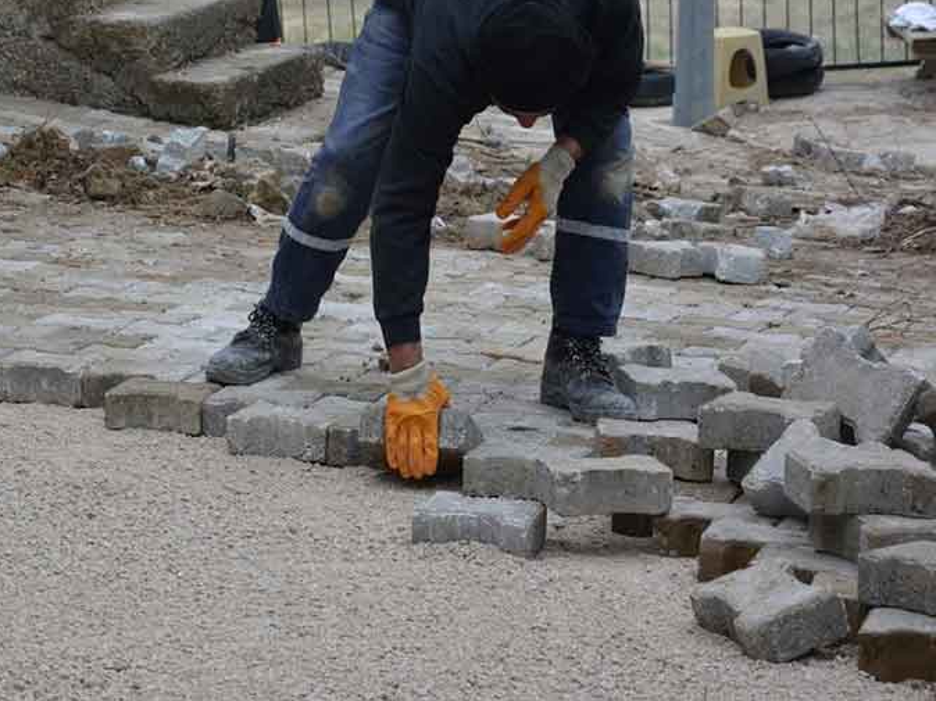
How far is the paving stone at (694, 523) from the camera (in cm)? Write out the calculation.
Edges: (653, 537), (741, 507)
Real size ≈ 20.1 cm
Size in pixels = √((741 - 653)² + (537 - 507)²) = 93 px
Focal length ≈ 1960 px
Depth = focal length · real size / size in pixels = 1960 · 20.1 / 93 = 423.6 cm
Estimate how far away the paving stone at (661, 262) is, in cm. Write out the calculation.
Edges: (629, 258), (703, 259)
Real size ≈ 26.5 cm
Size in pixels = √((703 - 629)² + (259 - 258)²) = 74 px
Depth = focal length · real size / size in pixels = 1960 · 26.5 / 74 = 701.9 cm
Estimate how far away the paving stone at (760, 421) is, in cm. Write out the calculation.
Edges: (697, 421), (840, 425)
Real size ≈ 32.4 cm
Size in pixels = √((840 - 697)² + (425 - 421)²) = 143 px
Depth = focal length · real size / size in pixels = 1960 · 32.4 / 143 = 444.1 cm
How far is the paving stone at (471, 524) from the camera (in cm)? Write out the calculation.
Edges: (412, 514), (546, 532)
Real size ≈ 29.3 cm
Size in pixels = √((546 - 412)² + (532 - 514)²) = 135 px
Depth = focal length · real size / size in pixels = 1960 · 29.3 / 135 = 425.4 cm
